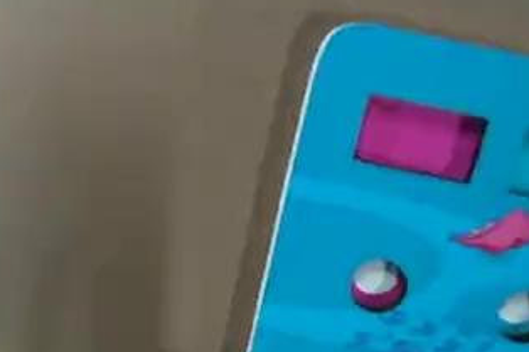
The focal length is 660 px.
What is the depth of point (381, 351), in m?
0.148
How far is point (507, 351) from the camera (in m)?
0.147
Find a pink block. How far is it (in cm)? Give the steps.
Position in the image: (406, 137)
Edges: (362, 126), (478, 151)
Apparent size = √((478 − 362)² + (151 − 126)²) = 119 px
True size ≈ 2.5 cm
Distance = focal length × true size / apparent size = 660 × 2.5 / 119 = 13.9 cm
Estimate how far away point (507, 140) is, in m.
0.135
